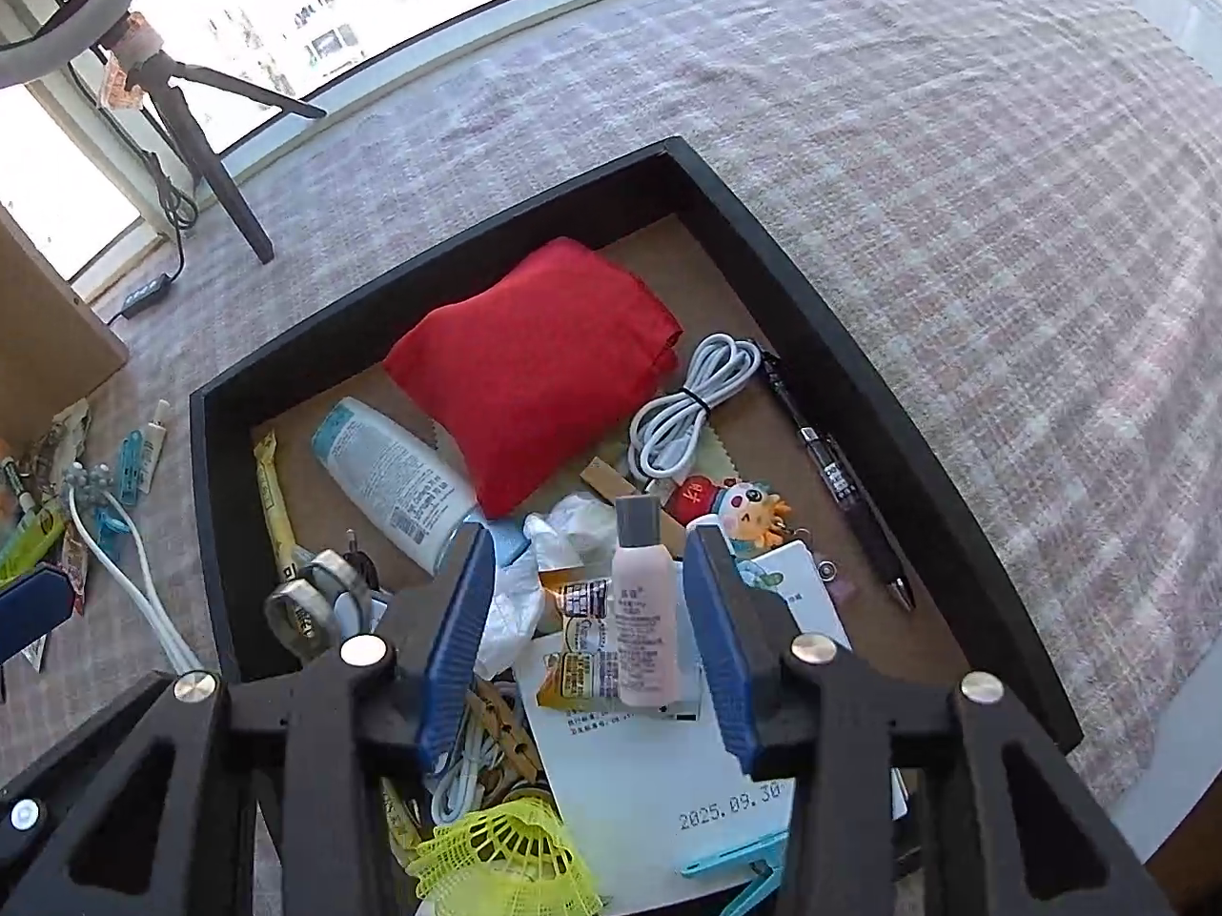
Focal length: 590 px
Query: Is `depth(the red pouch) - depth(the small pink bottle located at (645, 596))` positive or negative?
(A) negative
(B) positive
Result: B
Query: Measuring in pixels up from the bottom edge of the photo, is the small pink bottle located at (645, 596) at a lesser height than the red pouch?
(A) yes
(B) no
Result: A
